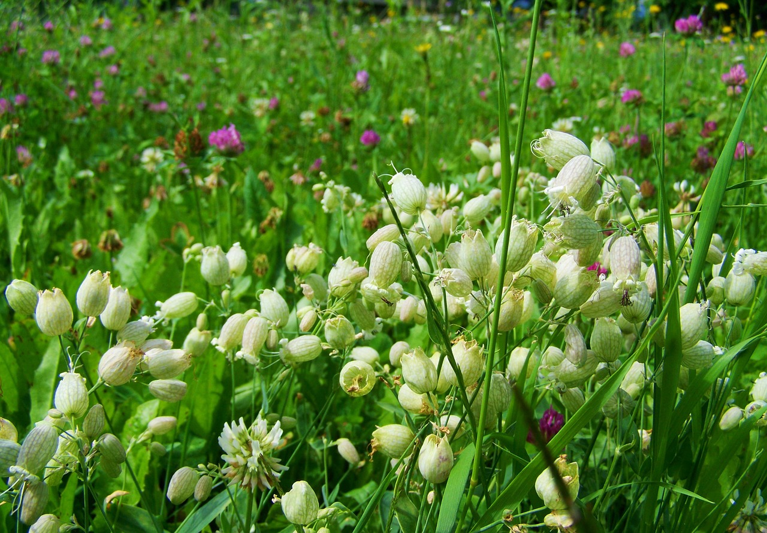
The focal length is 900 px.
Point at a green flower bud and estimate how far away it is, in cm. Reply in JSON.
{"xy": [54, 313], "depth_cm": 27.2}
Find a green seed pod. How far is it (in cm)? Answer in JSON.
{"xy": [558, 148], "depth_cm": 26.9}
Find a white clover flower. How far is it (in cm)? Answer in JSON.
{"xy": [251, 453], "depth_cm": 26.9}
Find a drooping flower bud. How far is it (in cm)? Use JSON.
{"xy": [435, 459], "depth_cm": 24.4}
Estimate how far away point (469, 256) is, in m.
0.258
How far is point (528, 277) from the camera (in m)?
0.265
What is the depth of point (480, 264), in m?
0.258
